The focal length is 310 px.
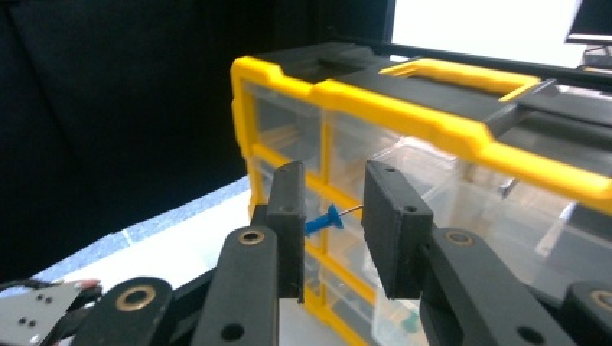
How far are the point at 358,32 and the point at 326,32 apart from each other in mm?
174

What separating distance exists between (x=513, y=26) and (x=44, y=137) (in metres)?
1.74

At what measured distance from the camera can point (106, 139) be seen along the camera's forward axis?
1094 millimetres

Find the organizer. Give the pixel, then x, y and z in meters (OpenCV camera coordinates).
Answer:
[433, 130], at (0.077, -0.025, 0.188)

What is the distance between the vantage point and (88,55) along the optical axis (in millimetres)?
971

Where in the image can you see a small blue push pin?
(325,219)

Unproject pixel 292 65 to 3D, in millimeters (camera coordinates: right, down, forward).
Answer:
(-13, -106, 310)

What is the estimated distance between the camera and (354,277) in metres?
0.33

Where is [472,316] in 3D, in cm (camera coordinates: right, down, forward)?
(2.8, 2.4, 5.2)

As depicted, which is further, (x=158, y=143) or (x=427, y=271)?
(x=158, y=143)

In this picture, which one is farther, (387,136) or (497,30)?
(497,30)

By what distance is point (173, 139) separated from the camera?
1.24 m

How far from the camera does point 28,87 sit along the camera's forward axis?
0.92 m

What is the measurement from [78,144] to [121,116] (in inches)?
6.54

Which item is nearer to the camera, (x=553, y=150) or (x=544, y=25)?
(x=553, y=150)

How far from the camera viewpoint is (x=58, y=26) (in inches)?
35.48

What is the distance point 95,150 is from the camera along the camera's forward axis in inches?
42.80

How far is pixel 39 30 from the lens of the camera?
2.886ft

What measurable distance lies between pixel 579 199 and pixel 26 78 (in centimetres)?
124.2
